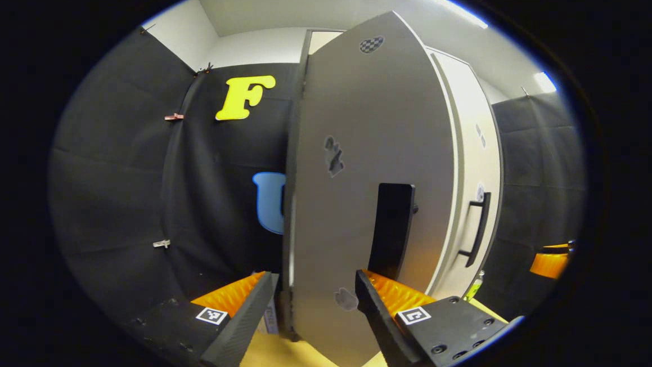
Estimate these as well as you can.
Please verify whether the lens is less than 5 centimetres from the point at <230, 304>. Write 1 for yes and 0 for no.
=> 0
Estimate the camera's range to the point at <215, 231>.
=> 76 centimetres
distance camera the point at <244, 92>
=> 82 centimetres
What depth would a depth sensor at the camera report for the point at <175, 120>?
=> 66 centimetres
